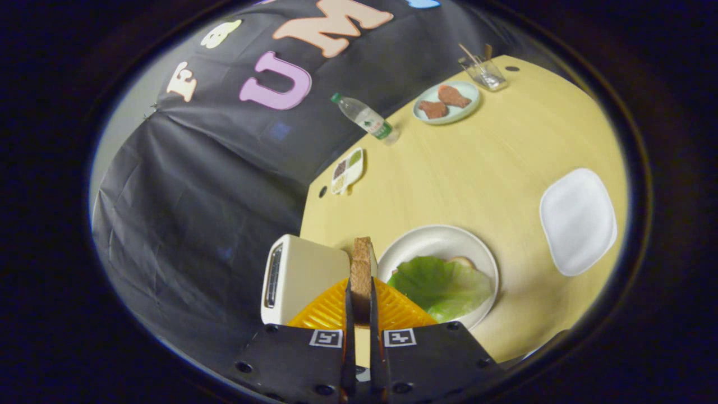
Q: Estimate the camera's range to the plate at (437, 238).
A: 0.271 metres
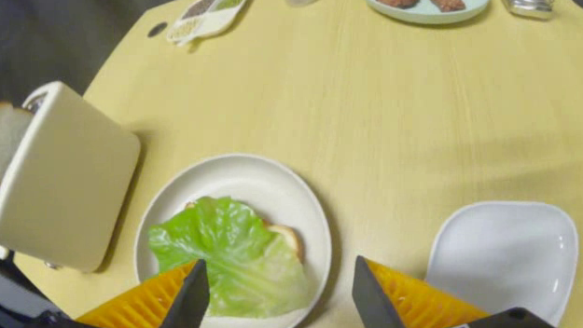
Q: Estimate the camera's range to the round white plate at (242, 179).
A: 0.316 metres
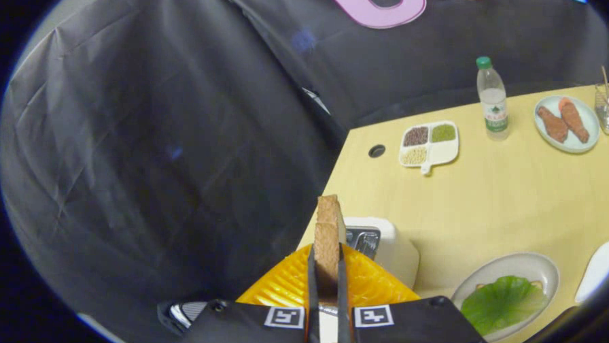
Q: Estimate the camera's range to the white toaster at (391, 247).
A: 0.248 metres
